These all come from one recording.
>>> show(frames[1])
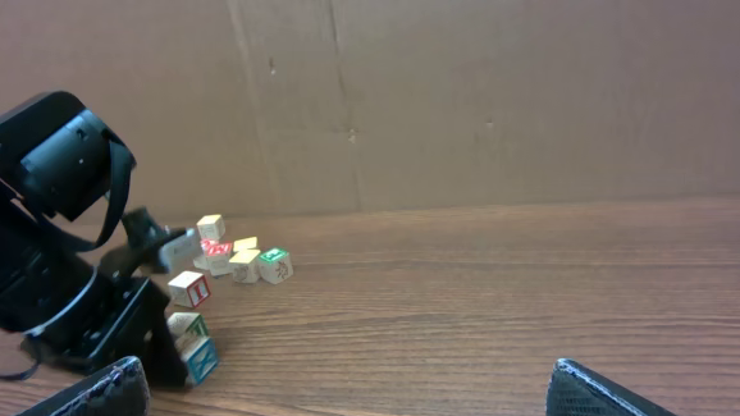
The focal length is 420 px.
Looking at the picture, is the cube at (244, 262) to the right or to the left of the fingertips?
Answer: left
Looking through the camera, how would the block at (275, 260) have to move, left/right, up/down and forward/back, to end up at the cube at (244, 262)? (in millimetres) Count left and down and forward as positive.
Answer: +40, +2, +9
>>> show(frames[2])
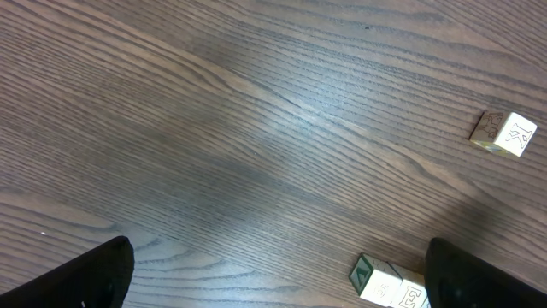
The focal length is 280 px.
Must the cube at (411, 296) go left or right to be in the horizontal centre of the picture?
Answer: left
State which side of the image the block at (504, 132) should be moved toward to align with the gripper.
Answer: left
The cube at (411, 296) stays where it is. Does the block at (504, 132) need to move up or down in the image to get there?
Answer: down
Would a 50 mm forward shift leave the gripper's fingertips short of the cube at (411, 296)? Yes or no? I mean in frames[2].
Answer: yes
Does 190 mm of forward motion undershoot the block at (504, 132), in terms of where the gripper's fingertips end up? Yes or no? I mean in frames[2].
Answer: no
